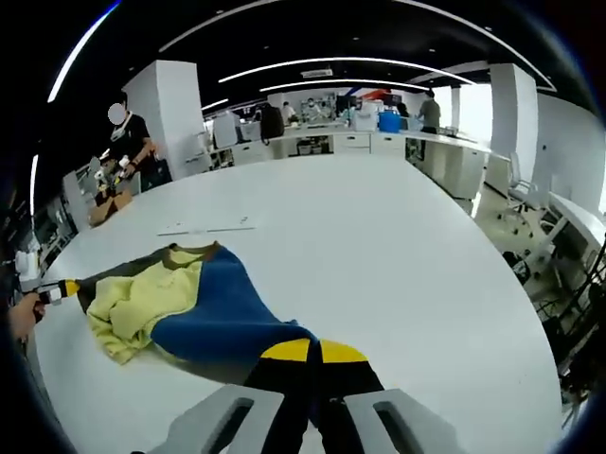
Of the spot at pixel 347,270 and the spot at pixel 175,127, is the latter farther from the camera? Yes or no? Yes.
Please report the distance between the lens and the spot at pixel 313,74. 426.0 cm.
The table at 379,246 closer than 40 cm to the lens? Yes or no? Yes.
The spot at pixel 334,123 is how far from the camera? 446.8 cm.
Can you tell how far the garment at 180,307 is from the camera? 19.9 cm.
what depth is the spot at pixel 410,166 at 63.6 cm.
